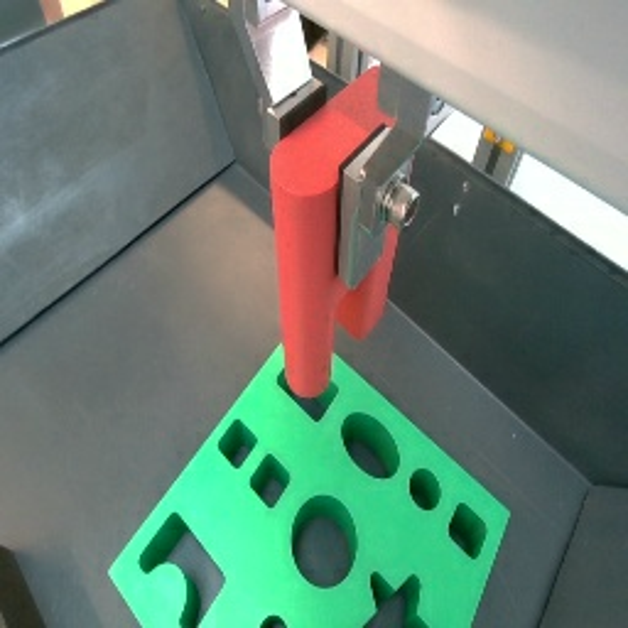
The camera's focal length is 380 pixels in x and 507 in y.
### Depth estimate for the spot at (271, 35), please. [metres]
0.115 m

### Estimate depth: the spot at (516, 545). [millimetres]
348 mm

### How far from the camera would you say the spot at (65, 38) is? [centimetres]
42.2 cm

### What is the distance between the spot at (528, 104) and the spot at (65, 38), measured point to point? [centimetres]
51.4 cm

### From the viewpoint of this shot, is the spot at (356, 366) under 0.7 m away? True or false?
True

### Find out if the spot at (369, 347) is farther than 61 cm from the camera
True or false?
False

